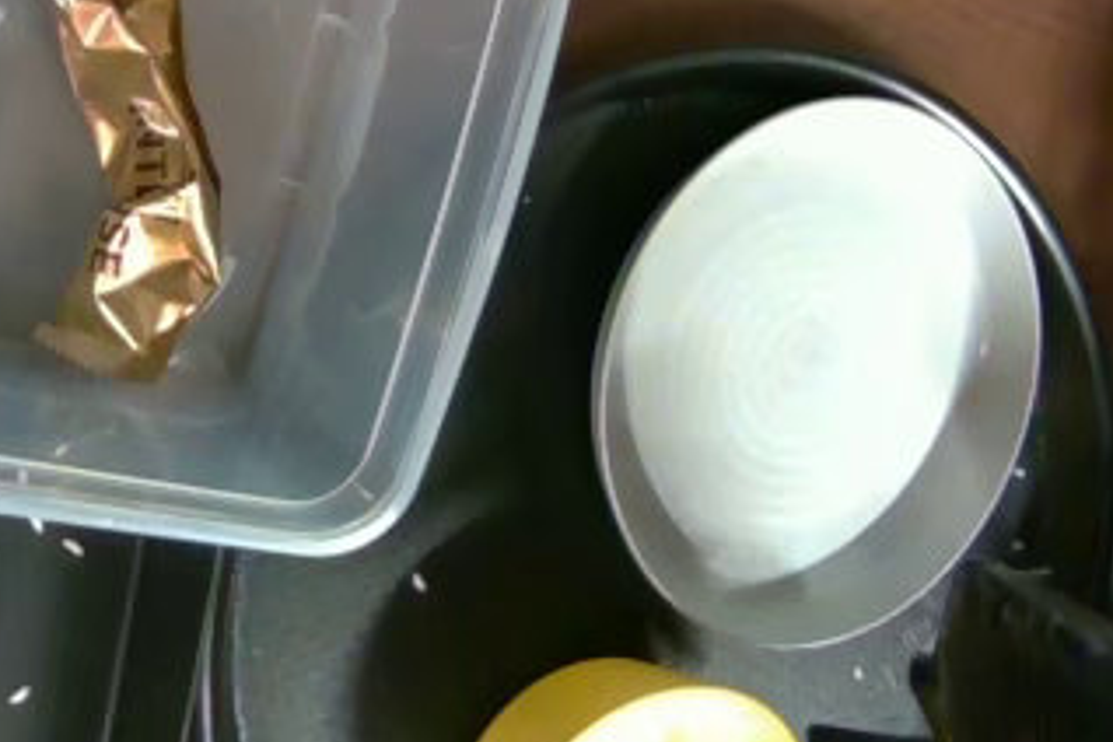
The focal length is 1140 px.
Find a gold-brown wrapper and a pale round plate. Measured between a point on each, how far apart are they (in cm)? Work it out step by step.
Gold-brown wrapper: at (148, 281), depth ~ 27.7 cm
Pale round plate: at (817, 369), depth ~ 39.9 cm
Offset across the image ~ 21.2 cm
Depth offset = 39.9 - 27.7 = 12.2 cm
Total distance = sqrt(offset across the image**2 + depth offset**2) = sqrt(21.2**2 + 12.2**2) = 24.5 cm
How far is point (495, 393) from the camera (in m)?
0.35
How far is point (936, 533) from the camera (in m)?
0.41
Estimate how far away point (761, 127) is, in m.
0.35
